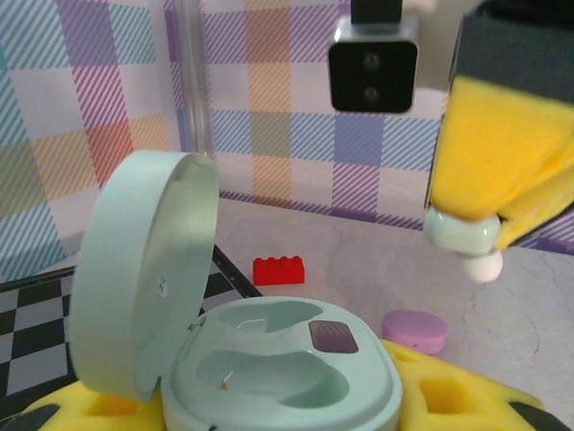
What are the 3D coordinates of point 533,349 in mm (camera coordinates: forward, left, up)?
(362, -237, -129)

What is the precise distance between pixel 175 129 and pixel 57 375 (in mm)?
565

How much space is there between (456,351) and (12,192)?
1.843 ft

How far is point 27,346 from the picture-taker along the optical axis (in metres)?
0.31

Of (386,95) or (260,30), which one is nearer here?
(386,95)

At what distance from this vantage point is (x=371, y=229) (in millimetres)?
618

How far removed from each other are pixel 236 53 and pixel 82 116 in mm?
308

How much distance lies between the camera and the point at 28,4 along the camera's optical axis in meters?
0.47

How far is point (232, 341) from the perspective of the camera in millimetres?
73

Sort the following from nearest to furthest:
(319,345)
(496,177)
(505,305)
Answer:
(319,345)
(496,177)
(505,305)

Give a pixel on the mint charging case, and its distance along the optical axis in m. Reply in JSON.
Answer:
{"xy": [280, 373], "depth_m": 0.064}

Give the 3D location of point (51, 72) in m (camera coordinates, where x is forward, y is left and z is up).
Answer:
(0.512, 0.325, 0.197)

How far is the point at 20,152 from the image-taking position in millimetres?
488

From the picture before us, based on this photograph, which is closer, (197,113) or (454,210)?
(454,210)

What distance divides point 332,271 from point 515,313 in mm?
212

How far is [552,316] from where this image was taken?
40.8 centimetres

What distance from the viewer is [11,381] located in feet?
0.91

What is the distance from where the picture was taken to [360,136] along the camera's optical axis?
68.0 centimetres
